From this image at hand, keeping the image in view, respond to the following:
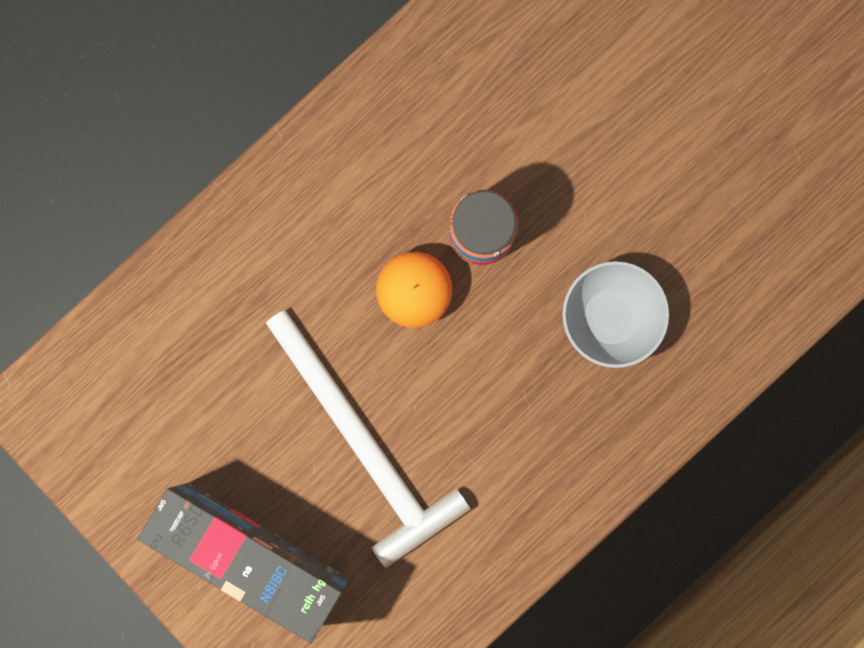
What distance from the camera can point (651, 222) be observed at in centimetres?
216.6

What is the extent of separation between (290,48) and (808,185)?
1085 millimetres

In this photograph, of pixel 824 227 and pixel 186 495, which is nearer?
pixel 186 495

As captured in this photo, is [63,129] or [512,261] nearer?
[512,261]

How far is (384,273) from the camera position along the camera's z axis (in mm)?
2108

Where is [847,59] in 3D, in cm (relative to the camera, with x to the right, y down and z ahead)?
(45.0, -28.6, 217.3)

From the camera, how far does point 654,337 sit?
2131 mm

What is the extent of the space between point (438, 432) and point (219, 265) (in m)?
0.297

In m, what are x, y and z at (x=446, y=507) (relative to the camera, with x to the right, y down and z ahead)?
(0.015, 0.194, 2.128)

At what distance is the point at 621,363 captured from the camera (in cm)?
211.6

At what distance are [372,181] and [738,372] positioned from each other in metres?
0.444

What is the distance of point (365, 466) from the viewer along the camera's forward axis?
2.137m

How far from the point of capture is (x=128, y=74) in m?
3.018

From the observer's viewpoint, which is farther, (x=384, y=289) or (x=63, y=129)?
(x=63, y=129)

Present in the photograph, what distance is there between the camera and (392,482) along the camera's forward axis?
2130 millimetres

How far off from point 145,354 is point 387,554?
33.8 centimetres

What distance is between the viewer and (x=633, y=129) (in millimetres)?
2171

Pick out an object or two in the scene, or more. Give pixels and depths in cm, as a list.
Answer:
- hammer (369, 452): 213.1 cm
- jar (483, 227): 203.9 cm
